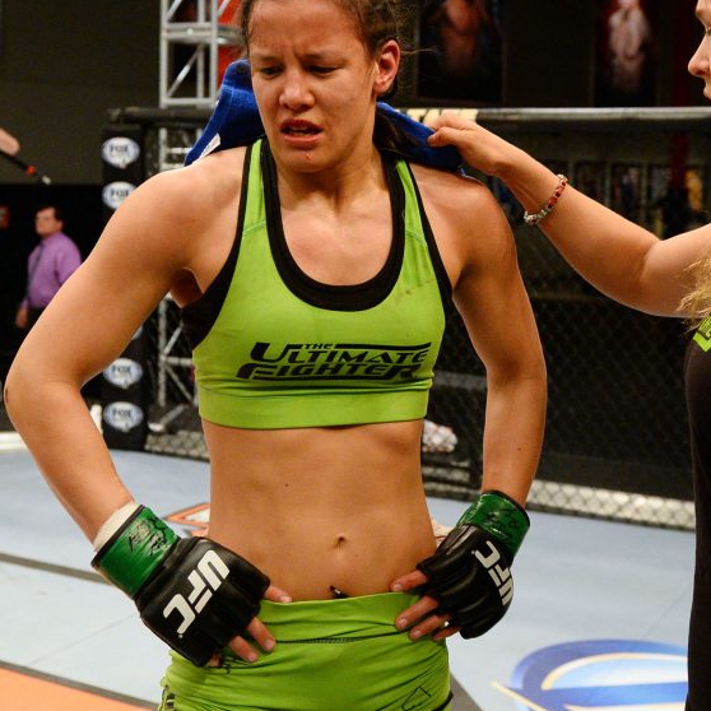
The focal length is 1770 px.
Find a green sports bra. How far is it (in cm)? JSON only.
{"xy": [316, 321], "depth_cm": 232.0}
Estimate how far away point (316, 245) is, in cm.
237.7
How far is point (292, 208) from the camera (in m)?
2.394
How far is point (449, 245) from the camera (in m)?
2.502
